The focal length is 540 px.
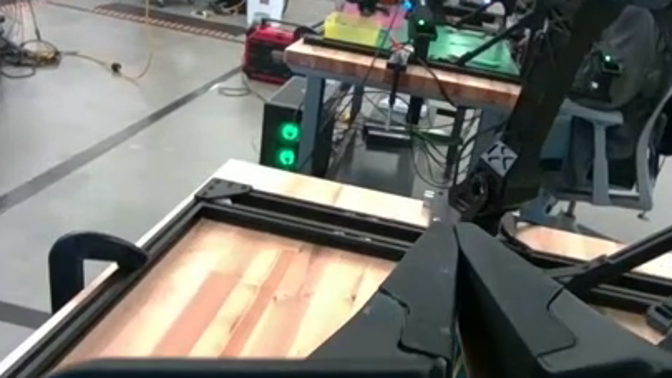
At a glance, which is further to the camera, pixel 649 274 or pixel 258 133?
pixel 258 133

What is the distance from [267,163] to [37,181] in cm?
102.7

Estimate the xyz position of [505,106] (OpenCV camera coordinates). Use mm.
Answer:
(528, -256, 1616)

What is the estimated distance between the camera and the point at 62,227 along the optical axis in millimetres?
2248

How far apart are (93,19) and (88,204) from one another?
3.347 meters

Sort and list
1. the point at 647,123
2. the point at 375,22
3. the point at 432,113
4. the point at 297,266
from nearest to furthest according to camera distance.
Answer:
1. the point at 297,266
2. the point at 647,123
3. the point at 375,22
4. the point at 432,113

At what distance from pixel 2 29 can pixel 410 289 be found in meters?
4.892

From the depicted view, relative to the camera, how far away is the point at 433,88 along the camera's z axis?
5.439 ft

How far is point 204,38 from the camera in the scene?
5.053m

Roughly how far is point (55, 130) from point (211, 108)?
35.49 inches

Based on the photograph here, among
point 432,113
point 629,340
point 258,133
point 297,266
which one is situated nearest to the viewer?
point 629,340

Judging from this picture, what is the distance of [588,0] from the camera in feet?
1.603

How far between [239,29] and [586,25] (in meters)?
5.234

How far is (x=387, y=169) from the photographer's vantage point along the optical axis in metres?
2.716

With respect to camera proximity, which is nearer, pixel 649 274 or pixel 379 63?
pixel 649 274

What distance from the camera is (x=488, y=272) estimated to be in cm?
8.0

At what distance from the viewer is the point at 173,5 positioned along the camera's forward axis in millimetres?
5714

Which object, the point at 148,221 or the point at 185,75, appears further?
the point at 185,75

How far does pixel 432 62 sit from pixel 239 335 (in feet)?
4.567

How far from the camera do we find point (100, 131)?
309.1cm

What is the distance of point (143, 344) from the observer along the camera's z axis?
0.550m

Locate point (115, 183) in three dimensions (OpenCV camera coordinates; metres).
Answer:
(-1.000, -0.033, 2.613)

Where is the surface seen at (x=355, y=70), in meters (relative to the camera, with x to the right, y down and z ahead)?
(0.065, -0.376, 1.686)
